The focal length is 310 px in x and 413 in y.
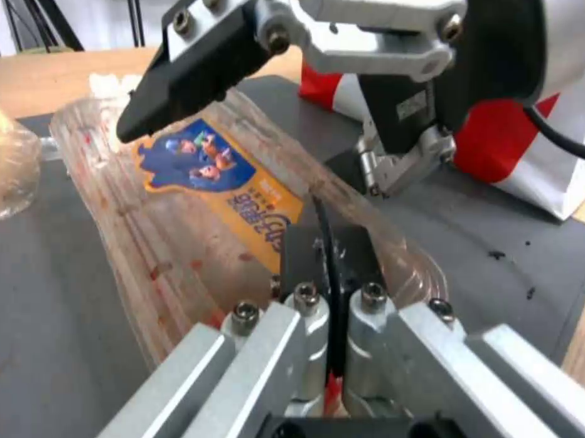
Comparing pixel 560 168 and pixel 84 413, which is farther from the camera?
pixel 560 168

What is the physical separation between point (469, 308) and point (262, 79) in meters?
0.35

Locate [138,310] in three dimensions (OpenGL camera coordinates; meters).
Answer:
(-0.073, -0.032, -0.142)

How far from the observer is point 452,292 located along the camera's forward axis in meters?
0.16

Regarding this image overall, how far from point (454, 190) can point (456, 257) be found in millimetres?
68

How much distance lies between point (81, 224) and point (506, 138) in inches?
11.31

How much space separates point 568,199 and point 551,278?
2.50 inches

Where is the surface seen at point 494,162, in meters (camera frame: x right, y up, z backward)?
(0.153, 0.032, -0.229)

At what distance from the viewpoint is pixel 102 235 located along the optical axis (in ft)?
0.56

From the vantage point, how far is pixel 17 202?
18.3 centimetres

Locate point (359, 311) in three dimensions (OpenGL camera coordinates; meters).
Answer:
(0.020, -0.021, -0.091)

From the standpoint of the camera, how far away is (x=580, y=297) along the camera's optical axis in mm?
158

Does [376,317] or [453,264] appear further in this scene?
[453,264]

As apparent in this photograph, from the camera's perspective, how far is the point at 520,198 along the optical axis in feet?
0.74

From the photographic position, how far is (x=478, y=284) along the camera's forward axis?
162 millimetres

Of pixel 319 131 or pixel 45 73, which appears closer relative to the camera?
pixel 319 131

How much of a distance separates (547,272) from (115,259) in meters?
0.24

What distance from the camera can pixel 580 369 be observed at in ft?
0.44

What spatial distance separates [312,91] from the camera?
35.7 centimetres

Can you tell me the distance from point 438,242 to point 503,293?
0.128ft

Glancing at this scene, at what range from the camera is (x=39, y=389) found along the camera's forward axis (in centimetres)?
11.3

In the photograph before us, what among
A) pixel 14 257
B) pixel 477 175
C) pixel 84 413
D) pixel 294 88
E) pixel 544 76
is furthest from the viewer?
pixel 294 88

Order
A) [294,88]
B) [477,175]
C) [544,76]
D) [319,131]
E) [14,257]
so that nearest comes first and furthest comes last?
[544,76], [14,257], [477,175], [319,131], [294,88]
